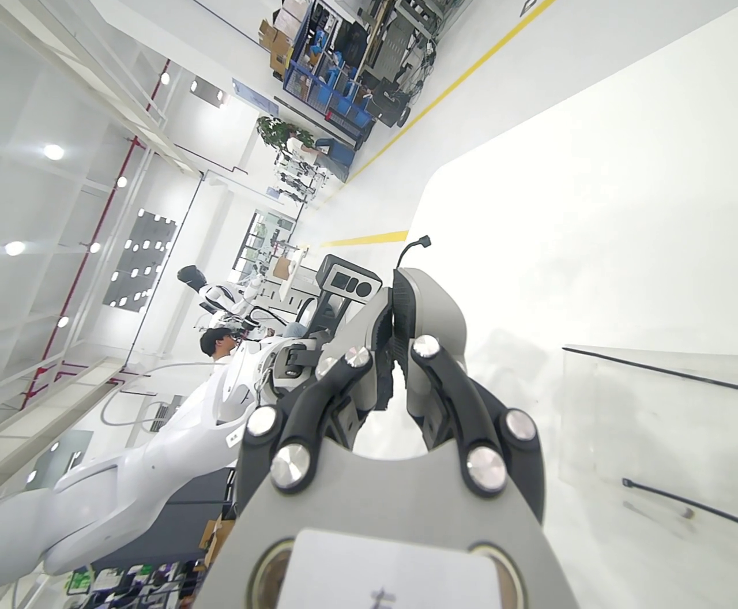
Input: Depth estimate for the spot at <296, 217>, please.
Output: 19.0 ft
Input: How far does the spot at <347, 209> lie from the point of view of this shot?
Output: 13.8 ft
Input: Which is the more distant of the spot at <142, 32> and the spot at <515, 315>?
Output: the spot at <142, 32>
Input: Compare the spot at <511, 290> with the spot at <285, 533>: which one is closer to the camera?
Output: the spot at <285, 533>
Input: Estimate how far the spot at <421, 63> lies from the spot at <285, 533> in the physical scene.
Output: 14.0 ft
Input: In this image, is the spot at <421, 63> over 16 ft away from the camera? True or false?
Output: false
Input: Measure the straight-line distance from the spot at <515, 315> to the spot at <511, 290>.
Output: 0.1 ft
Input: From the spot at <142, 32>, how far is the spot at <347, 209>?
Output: 11.6 ft
